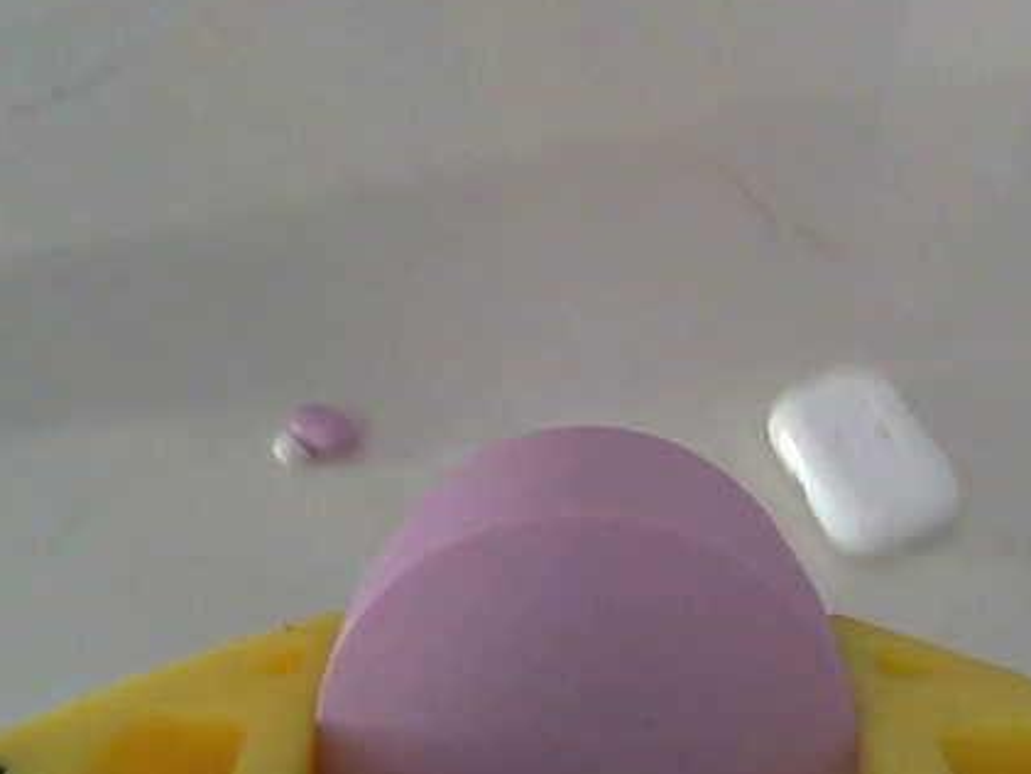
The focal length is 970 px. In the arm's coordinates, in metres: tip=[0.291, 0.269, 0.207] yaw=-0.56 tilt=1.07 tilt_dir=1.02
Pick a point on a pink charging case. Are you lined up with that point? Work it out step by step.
Pink charging case: pixel (586, 689)
Spot straight below the gripper: (589, 664)
Offset right in the picture ≈ 0.001 m
Offset up in the picture ≈ -0.009 m
Picture right, in the arm's axes = (cos(yaw), sin(yaw)) = (cos(-0.56), sin(-0.56)) = (0.847, -0.531)
Picture up, in the arm's axes = (-sin(yaw), cos(yaw)) = (0.531, 0.847)
Move = offset right · picture right + offset up · picture up = 0.001 · (0.847, -0.531) + (-0.009) · (0.531, 0.847) = (-0.004, -0.008) m
Target = tip + move = (0.291, 0.269) + (-0.004, -0.008) = (0.287, 0.261) m
Distance to move = √((-0.004)² + (-0.008)²) = 0.009 m
Lined up (within 0.02 m)? 0.009 < 0.02, so yes
